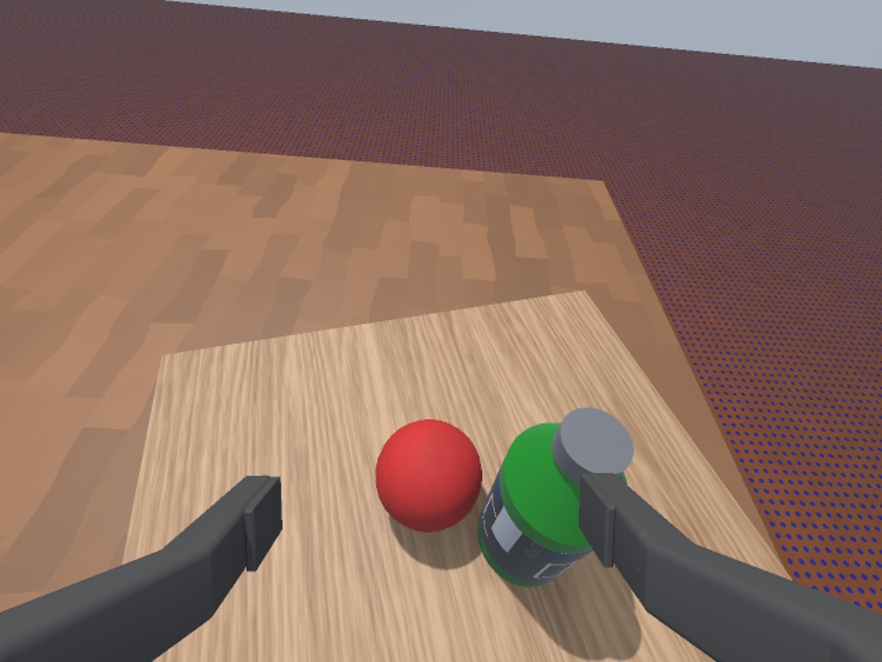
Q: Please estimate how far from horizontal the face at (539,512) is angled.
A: 57 deg
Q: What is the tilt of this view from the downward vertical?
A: 41 deg
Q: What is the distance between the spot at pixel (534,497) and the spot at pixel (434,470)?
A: 0.06m
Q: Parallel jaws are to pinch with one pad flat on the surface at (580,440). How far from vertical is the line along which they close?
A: 0 deg
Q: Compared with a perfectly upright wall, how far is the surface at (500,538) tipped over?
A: 0 deg
